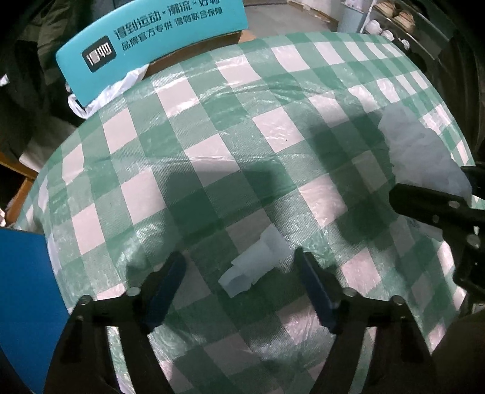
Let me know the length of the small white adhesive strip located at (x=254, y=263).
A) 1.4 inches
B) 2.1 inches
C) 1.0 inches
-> B
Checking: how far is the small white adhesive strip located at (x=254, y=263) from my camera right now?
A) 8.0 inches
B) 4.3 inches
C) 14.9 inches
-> B
